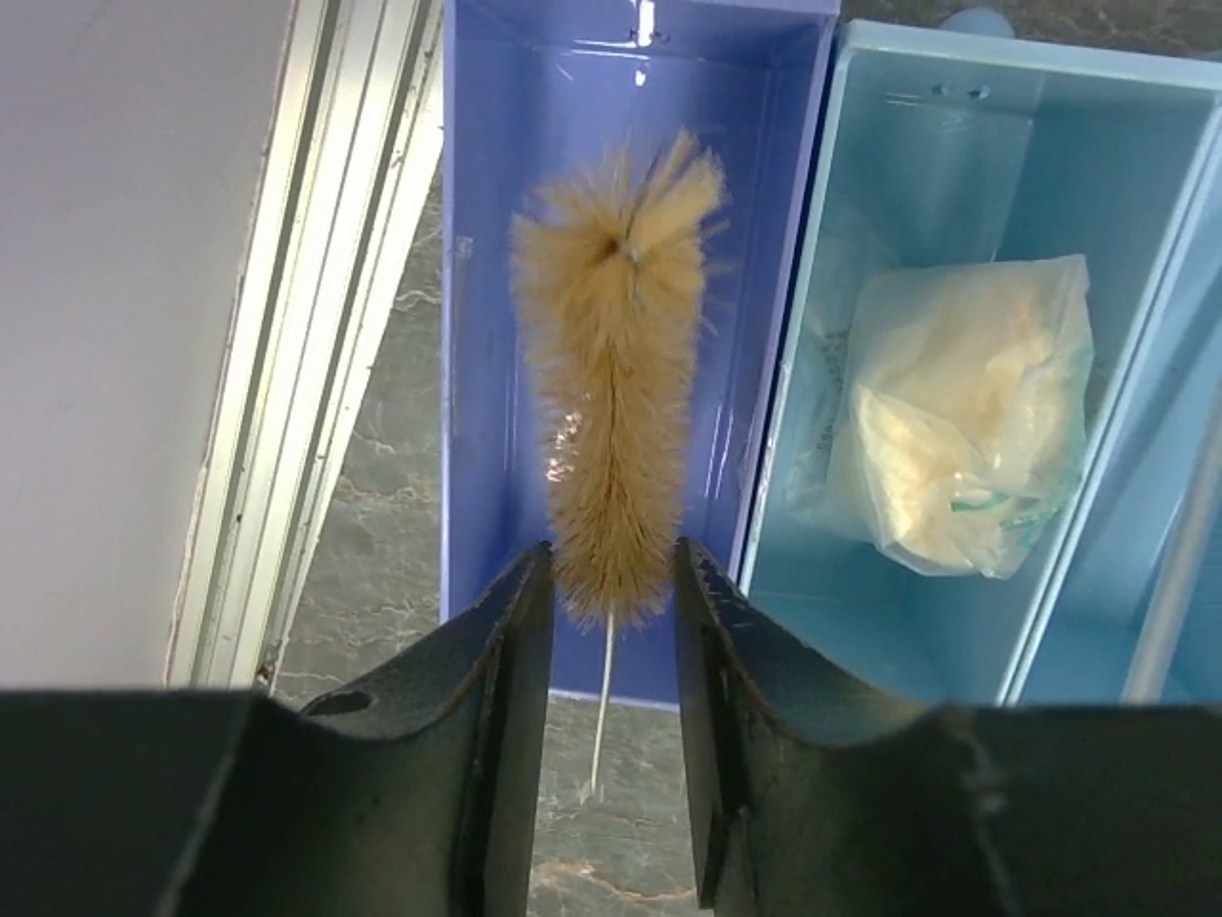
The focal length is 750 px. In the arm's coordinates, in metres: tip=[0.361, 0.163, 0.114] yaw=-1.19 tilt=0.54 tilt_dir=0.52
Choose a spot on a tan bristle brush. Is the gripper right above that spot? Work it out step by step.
Tan bristle brush: pixel (608, 488)
Spot straight below the gripper: (613, 555)
Error right in the image ~ 0.001 m
Error up in the image ~ 0.018 m
Image right, in the arm's axes = (cos(yaw), sin(yaw)) = (cos(-1.19), sin(-1.19)) = (0.372, -0.928)
Image up, in the arm's axes = (-sin(yaw), cos(yaw)) = (0.928, 0.372)
Move = error right * image right + error up * image up = 0.001 * (0.372, -0.928) + 0.018 * (0.928, 0.372) = (0.017, 0.006) m
Target = tip + move = (0.361, 0.163) + (0.017, 0.006) = (0.378, 0.169) m
Distance to move = sqrt(0.017**2 + 0.006**2) = 0.018 m
Lined up (within 0.02 m)? 0.018 < 0.02, so yes
